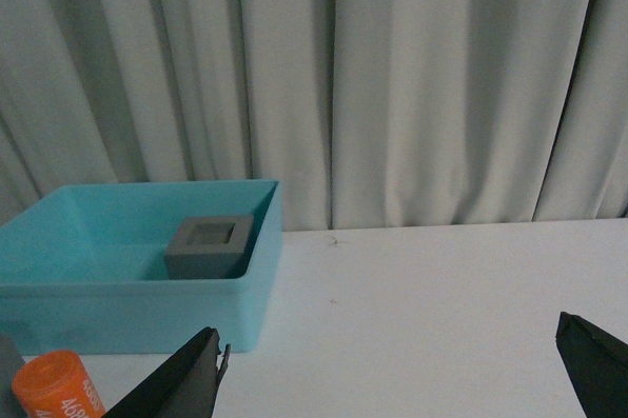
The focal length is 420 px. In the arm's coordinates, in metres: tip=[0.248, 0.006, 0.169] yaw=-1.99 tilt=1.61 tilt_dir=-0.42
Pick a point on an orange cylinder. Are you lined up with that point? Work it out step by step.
Orange cylinder: pixel (53, 386)
Spot straight below the gripper: below the image
Gap right in the image: about -0.232 m
Gap up in the image: about 0.149 m
Image right, in the arm's axes = (cos(yaw), sin(yaw)) = (cos(-1.99), sin(-1.99)) = (-0.407, -0.913)
Image up, in the arm's axes = (-sin(yaw), cos(yaw)) = (0.913, -0.407)
Move = gap right * image right + gap up * image up = -0.232 * (-0.407, -0.913) + 0.149 * (0.913, -0.407) = (0.230, 0.151) m
New position = tip + move = (0.248, 0.006) + (0.230, 0.151) = (0.478, 0.157) m
Length of the move = sqrt(0.230^2 + 0.151^2) = 0.275 m
Lined up (within 0.02 m)? 0.275 >= 0.02, so no
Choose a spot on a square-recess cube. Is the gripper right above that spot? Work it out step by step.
Square-recess cube: pixel (209, 246)
Spot straight below the gripper: below the image
Gap right in the image: about -0.161 m
Gap up in the image: about 0.339 m
Image right, in the arm's axes = (cos(yaw), sin(yaw)) = (cos(-1.99), sin(-1.99)) = (-0.407, -0.913)
Image up, in the arm's axes = (-sin(yaw), cos(yaw)) = (0.913, -0.407)
Move = gap right * image right + gap up * image up = -0.161 * (-0.407, -0.913) + 0.339 * (0.913, -0.407) = (0.375, 0.009) m
New position = tip + move = (0.248, 0.006) + (0.375, 0.009) = (0.623, 0.015) m
Length of the move = sqrt(0.375^2 + 0.009^2) = 0.375 m
Lined up (within 0.02 m)? 0.375 >= 0.02, so no
